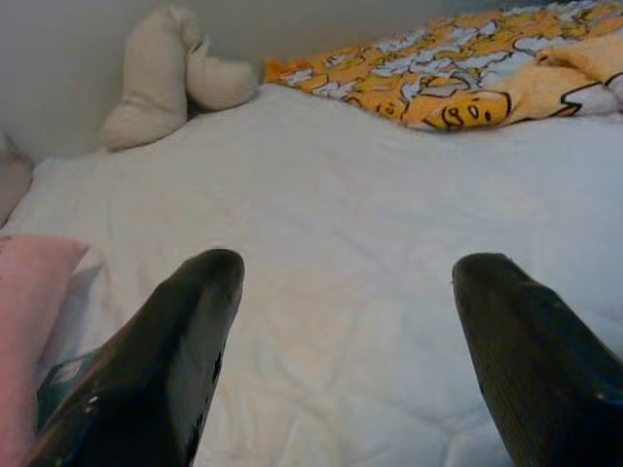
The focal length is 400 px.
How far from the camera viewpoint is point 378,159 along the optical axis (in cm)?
61.9

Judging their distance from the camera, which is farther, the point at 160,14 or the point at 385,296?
the point at 160,14

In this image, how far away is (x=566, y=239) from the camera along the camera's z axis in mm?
391

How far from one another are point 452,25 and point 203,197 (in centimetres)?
107.6

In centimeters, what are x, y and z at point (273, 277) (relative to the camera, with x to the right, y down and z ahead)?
(-4.7, 4.7, 43.7)

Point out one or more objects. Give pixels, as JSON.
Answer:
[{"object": "cream stuffed toy", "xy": [161, 79]}]

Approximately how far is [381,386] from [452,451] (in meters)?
0.067

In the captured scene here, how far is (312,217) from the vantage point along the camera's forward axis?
1.718ft

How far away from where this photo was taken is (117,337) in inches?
2.56

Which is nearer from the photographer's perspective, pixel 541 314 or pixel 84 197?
pixel 541 314

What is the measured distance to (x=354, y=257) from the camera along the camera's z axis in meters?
0.433

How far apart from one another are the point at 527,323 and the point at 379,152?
591mm

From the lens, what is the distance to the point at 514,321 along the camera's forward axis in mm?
72

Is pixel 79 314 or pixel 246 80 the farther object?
pixel 246 80

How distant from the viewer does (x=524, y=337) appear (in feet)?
0.226

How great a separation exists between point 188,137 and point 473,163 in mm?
725

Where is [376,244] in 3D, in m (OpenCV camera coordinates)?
(0.067, 0.010, 0.442)

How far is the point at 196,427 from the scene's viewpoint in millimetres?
73
